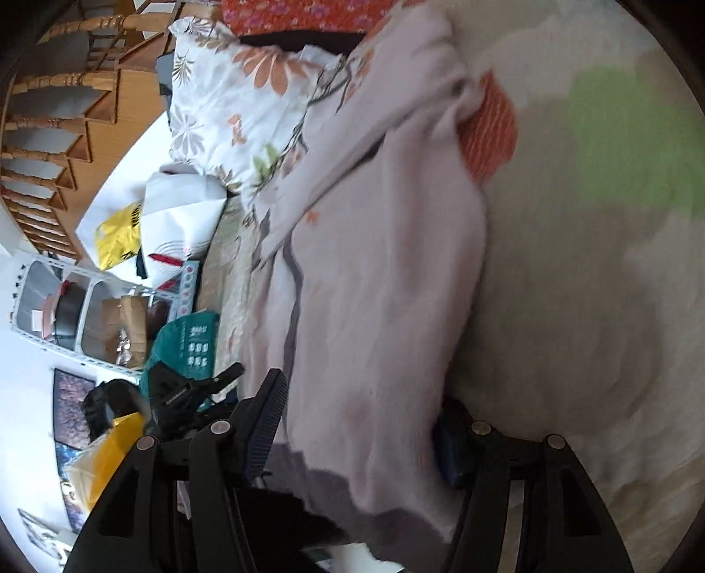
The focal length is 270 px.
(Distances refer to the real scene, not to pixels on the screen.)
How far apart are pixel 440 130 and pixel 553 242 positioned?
88mm

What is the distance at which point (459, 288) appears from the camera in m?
0.102

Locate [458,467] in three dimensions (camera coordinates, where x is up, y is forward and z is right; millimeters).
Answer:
(-47, 63, 32)

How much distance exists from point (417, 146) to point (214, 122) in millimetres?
564

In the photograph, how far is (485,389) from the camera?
0.295 ft

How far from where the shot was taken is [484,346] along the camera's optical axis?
9.5 centimetres

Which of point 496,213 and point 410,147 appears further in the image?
point 410,147

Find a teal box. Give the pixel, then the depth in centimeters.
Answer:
[185, 340], 71.4 centimeters

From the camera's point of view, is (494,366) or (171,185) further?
(171,185)

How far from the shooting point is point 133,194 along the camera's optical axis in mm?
872

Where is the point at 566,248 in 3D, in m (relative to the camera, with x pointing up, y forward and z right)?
(0.019, 0.070, 0.076)

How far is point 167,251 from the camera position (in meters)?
0.773

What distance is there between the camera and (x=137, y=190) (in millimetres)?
858

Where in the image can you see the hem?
[397,525]

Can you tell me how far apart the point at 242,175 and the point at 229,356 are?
0.422m

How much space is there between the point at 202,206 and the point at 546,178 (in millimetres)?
927

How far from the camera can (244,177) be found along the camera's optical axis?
56.7 centimetres

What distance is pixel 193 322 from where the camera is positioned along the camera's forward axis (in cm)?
71.8

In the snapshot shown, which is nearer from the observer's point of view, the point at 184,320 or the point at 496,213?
the point at 496,213

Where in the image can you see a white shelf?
(66, 309)
